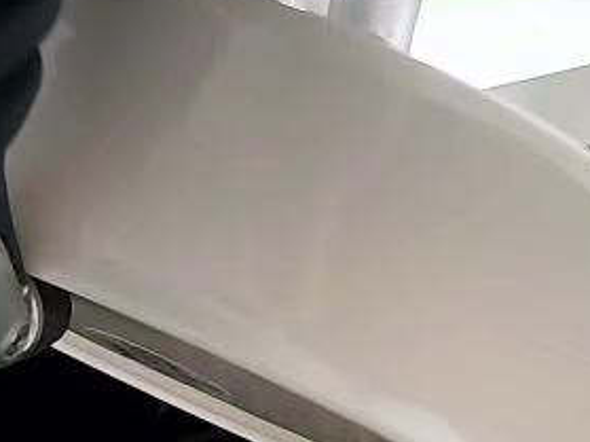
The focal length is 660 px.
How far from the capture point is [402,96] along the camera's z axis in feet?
0.32

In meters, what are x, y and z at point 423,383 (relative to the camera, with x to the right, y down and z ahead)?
(0.018, 0.023, 0.101)

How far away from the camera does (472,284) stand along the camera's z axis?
0.330 ft

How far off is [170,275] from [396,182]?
0.113 ft

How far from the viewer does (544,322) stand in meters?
0.10

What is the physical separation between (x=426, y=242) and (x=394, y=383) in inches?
0.81

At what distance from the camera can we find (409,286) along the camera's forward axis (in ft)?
0.33

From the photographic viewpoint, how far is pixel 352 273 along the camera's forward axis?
0.10 m

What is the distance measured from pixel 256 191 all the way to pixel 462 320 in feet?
0.11

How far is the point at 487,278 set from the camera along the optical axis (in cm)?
10.0

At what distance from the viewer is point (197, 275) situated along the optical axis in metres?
0.09

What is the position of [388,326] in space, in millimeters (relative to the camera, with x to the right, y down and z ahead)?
(13, 15, 99)

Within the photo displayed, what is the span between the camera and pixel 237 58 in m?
0.10

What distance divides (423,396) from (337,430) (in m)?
0.04

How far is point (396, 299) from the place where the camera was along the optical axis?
99 mm

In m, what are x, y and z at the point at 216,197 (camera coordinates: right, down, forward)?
(-0.011, -0.003, 0.093)

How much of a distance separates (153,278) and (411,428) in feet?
0.14
